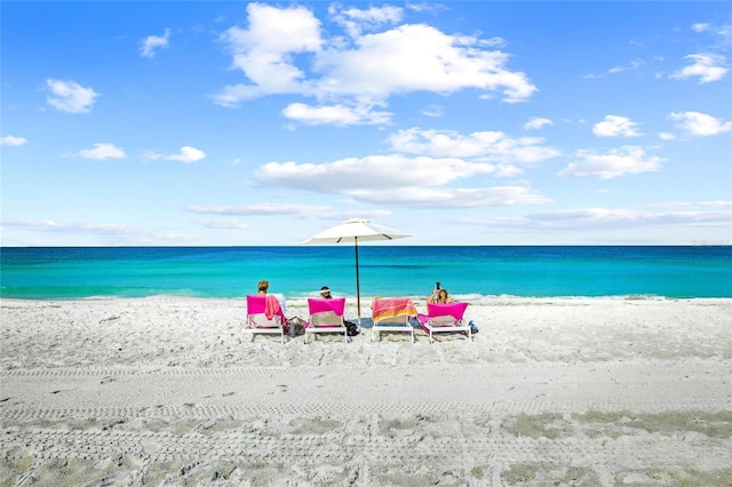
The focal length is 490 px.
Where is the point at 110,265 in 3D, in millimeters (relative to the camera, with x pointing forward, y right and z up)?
(46312, -24317, -2122)

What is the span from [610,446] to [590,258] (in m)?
63.7

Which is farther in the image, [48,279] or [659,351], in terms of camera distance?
[48,279]

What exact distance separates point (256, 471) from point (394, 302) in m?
4.93

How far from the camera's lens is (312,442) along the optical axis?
4262mm

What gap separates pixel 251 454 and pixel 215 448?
342mm

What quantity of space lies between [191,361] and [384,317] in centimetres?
318

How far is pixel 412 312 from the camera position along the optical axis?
8.34m

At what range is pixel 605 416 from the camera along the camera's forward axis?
485cm

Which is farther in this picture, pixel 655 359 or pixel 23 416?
pixel 655 359

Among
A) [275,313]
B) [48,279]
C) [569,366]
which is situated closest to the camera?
[569,366]

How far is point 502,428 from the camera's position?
4.57 m

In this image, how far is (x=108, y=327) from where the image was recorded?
31.1ft

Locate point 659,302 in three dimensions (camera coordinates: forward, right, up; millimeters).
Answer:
(14766, 8898, -1786)

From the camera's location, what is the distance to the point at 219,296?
20.7 metres

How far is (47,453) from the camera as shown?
13.4ft

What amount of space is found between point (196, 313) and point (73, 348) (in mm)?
3297

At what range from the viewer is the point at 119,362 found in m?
6.94

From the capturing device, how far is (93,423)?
4.73 m

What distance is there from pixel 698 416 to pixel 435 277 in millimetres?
28388

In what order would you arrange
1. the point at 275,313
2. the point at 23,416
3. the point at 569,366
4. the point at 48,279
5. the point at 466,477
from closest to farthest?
the point at 466,477, the point at 23,416, the point at 569,366, the point at 275,313, the point at 48,279

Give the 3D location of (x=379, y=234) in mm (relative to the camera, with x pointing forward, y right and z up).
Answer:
(9242, 250, 163)

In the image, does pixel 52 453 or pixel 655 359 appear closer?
pixel 52 453
